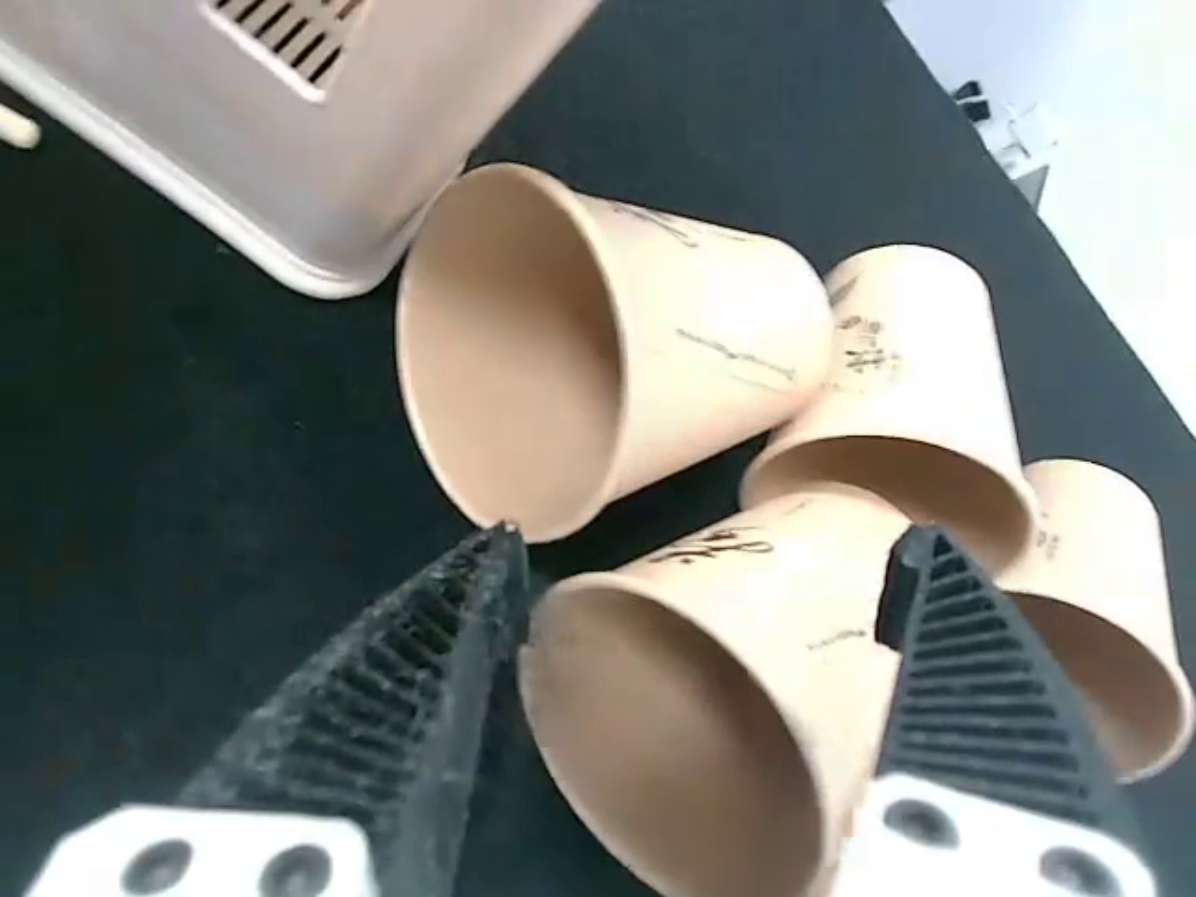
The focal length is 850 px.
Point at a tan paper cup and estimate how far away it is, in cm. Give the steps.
Pixel: (595, 344)
Opposite edges: (399, 316), (776, 425)
Apparent size = √((776 - 399)² + (425 - 316)²) = 392 px
Real size ≈ 9.4 cm
Distance from the camera = focal length × real size / apparent size = 850 × 9.4 / 392 = 20.4 cm
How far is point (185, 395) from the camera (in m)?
0.172
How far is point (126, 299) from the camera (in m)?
0.170
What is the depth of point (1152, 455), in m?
0.399
